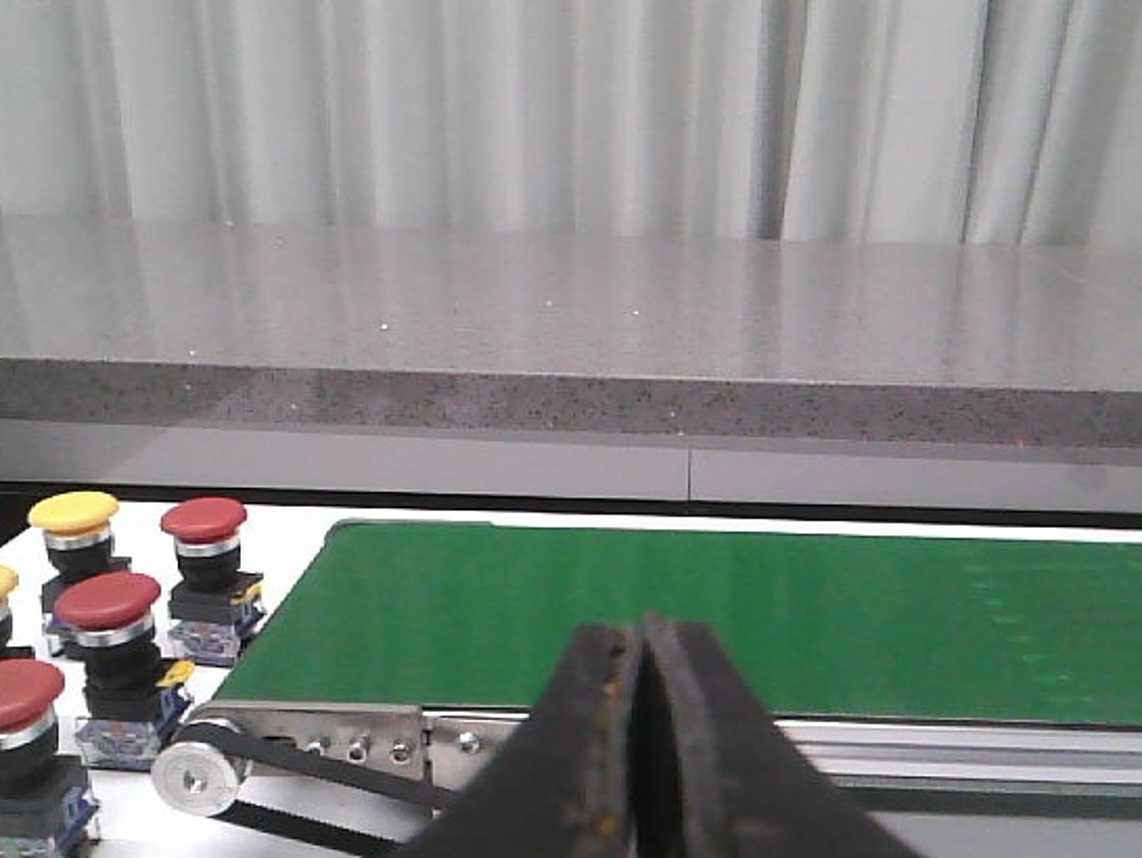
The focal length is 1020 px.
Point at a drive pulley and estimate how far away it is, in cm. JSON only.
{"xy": [195, 777], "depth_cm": 32.9}
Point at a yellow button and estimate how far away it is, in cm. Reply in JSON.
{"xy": [74, 513], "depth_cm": 47.9}
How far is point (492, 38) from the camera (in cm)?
114.9
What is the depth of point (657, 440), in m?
0.66
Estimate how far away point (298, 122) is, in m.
1.19
